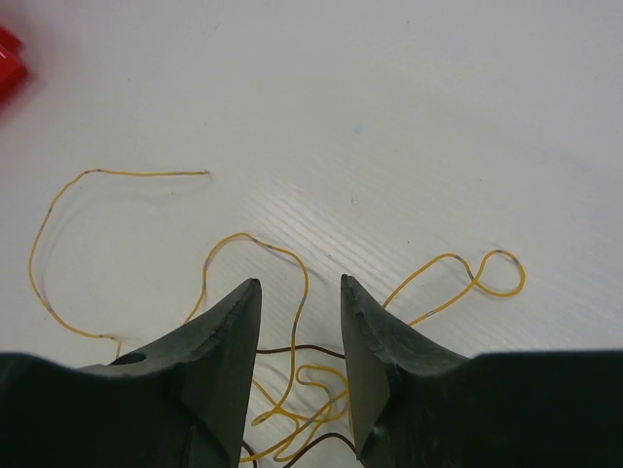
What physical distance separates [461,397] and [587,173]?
0.649 ft

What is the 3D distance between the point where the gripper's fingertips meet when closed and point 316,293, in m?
0.059

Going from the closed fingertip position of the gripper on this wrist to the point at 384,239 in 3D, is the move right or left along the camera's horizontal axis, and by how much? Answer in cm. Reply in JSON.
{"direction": "right", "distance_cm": 4.3}

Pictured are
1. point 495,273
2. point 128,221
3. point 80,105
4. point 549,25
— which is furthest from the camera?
point 80,105

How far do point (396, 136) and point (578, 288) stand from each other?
11.8 cm

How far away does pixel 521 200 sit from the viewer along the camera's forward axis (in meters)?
0.192

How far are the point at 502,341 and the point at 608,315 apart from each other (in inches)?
1.84

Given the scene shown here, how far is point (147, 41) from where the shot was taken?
288 mm

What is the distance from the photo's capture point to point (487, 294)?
185 millimetres

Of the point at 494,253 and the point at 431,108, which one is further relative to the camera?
the point at 431,108

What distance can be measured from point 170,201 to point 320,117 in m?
0.108

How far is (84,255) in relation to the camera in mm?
252

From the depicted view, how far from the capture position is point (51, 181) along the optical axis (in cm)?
27.6

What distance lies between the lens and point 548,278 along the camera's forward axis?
18.0 centimetres

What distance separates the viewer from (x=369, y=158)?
218 mm

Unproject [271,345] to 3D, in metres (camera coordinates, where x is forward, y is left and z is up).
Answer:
(0.205, 0.023, -0.058)

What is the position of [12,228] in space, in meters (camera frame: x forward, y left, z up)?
(0.274, 0.218, 0.006)

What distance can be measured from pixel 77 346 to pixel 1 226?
4.68 inches

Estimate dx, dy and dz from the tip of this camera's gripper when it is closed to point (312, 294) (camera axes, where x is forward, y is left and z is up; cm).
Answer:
(5.7, -0.5, -1.2)

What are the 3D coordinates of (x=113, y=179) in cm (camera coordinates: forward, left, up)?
(26.2, 13.7, 3.9)

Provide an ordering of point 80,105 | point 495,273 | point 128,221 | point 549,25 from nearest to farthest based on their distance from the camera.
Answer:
point 495,273, point 549,25, point 128,221, point 80,105

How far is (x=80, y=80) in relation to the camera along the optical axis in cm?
29.6

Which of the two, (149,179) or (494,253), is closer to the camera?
(494,253)

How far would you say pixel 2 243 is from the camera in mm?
273

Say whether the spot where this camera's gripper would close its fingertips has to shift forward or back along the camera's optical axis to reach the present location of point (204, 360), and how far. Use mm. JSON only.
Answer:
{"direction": "back", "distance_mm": 75}

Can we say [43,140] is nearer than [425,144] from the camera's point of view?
No

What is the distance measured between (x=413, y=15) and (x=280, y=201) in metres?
0.141
